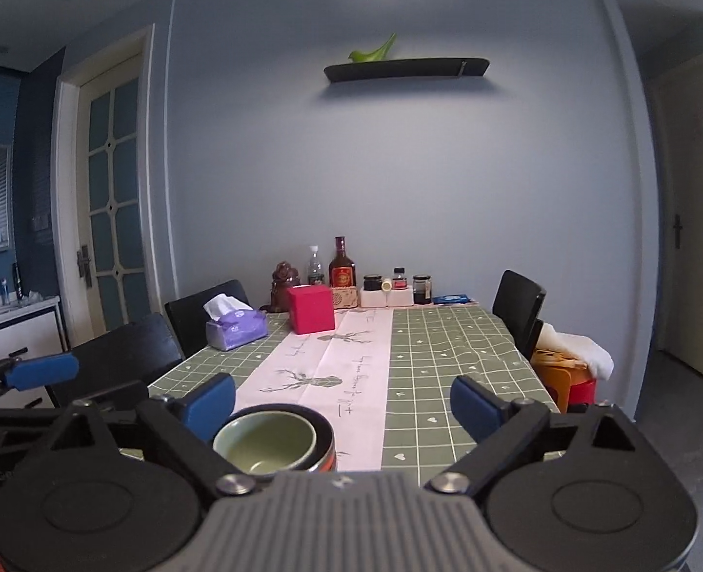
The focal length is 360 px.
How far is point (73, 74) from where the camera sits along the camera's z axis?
1409 millimetres

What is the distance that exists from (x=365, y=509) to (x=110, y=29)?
2.382m

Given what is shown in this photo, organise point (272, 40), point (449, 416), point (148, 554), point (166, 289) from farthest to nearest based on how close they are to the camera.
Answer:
point (166, 289)
point (272, 40)
point (449, 416)
point (148, 554)

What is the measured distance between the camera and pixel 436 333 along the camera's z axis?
95.7 cm

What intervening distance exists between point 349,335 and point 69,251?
71.90 inches

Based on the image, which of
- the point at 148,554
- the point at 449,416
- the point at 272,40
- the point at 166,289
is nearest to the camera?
the point at 148,554

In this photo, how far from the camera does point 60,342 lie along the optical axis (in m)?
1.656

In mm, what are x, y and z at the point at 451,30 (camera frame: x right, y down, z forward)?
(400, -1009, 1148)

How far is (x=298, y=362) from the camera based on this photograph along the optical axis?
81.4 centimetres

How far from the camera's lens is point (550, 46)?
1092 millimetres

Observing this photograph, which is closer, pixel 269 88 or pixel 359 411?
pixel 359 411

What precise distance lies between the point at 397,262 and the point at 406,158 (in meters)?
0.387

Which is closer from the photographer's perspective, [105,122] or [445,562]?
[445,562]

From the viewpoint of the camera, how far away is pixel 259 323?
99.6cm

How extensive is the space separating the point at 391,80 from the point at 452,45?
29.3 centimetres

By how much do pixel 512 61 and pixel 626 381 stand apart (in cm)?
146.6

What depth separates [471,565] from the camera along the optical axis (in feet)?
0.121

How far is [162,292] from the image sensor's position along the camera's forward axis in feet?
5.022

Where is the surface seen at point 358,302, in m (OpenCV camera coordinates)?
(0.026, 0.057, 1.308)

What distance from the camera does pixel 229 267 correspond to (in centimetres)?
145.4

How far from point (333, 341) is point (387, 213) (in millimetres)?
590

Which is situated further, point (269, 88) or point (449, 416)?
point (269, 88)

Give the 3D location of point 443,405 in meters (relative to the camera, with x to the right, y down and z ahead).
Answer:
(0.155, 0.200, 0.579)
